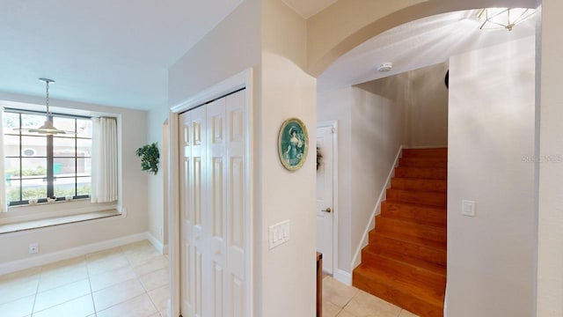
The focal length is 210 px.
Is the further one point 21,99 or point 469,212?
point 21,99

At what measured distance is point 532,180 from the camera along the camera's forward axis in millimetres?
1587

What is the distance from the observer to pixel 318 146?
9.71 ft

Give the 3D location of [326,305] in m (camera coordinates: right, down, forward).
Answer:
(0.49, 1.59, 2.29)

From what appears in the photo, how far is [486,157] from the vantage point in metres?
1.74

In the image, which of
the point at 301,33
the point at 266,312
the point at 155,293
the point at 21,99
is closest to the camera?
the point at 266,312

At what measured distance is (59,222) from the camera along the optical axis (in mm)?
3277

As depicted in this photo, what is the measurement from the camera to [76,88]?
2.72 m

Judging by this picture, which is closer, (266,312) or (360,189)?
(266,312)

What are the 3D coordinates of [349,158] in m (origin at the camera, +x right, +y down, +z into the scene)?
(0.86, 0.01, 2.69)

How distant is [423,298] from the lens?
212 centimetres

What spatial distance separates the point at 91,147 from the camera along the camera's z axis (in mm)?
3797

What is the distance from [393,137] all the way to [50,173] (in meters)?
5.86

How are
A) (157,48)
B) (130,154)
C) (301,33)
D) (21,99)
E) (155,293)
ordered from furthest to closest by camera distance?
1. (130,154)
2. (21,99)
3. (155,293)
4. (157,48)
5. (301,33)

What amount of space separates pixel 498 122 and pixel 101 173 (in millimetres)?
5405

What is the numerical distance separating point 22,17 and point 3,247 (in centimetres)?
329

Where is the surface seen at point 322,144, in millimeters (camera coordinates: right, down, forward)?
(565, -188, 2932)

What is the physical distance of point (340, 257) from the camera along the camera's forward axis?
276cm

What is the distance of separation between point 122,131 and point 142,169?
792 mm

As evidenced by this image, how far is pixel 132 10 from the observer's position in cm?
128

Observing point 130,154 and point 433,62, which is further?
point 130,154

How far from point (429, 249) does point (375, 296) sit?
83cm

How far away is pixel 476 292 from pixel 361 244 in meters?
1.18
